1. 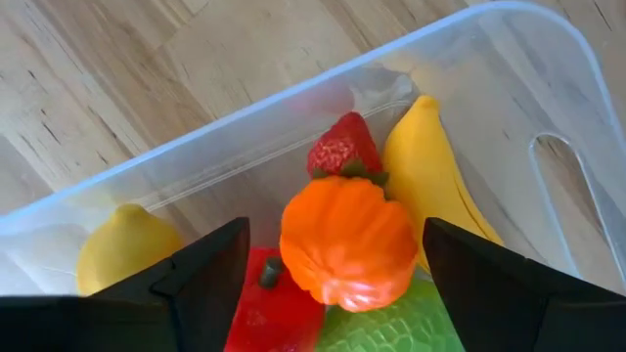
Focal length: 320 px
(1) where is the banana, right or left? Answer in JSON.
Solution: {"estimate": "right"}
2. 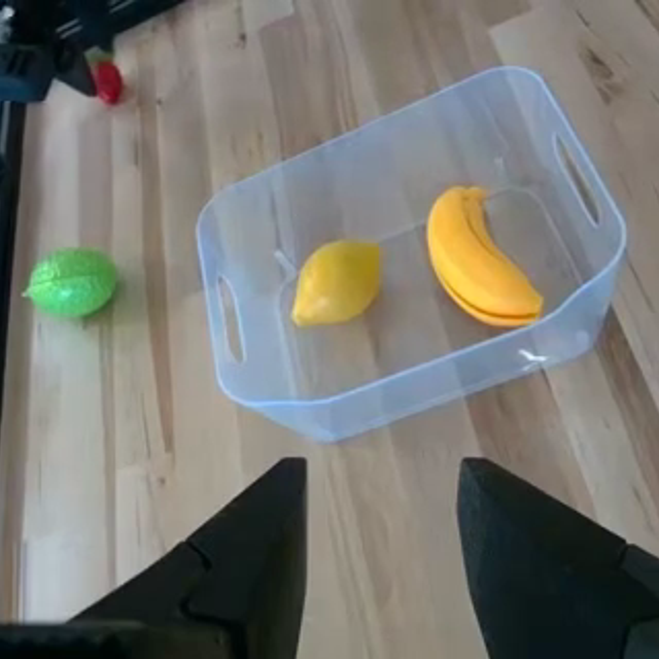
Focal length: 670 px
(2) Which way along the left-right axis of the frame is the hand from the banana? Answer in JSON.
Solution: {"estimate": "left"}
